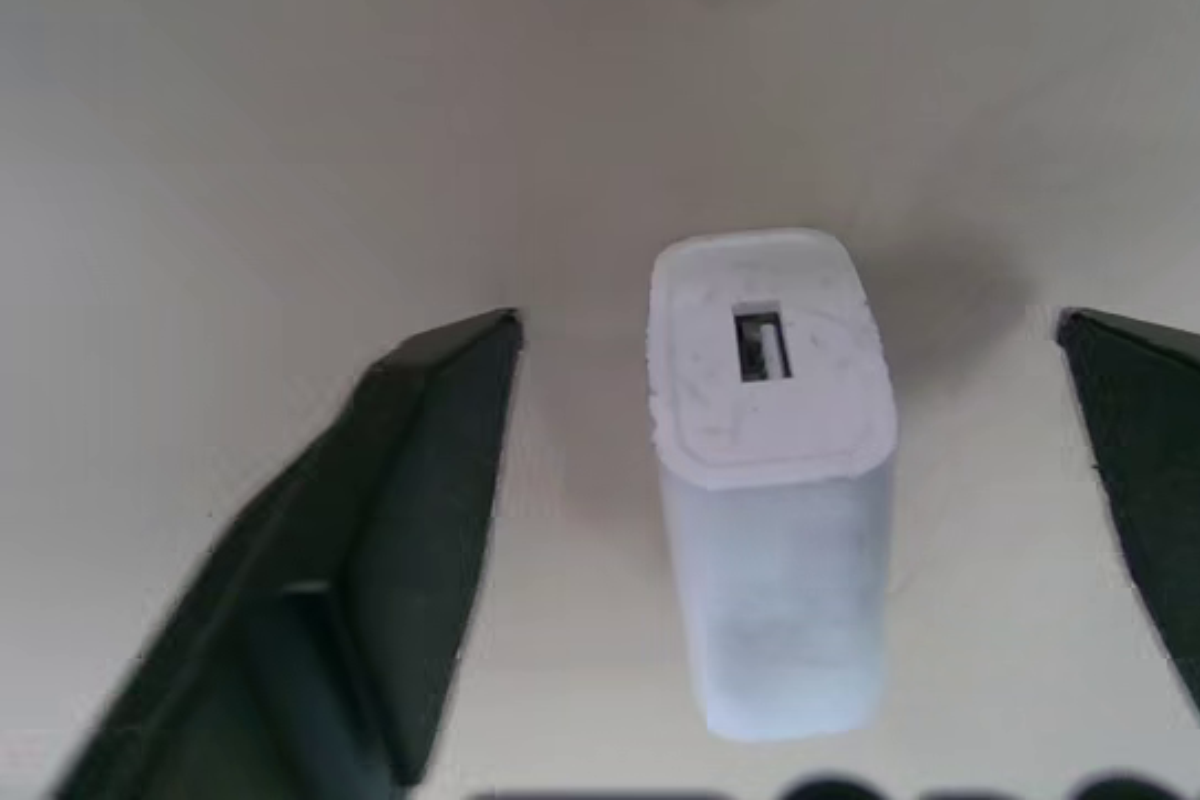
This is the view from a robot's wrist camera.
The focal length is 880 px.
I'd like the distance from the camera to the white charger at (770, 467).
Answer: 8.1cm
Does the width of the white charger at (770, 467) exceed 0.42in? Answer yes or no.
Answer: yes
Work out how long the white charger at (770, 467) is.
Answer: 6.0cm
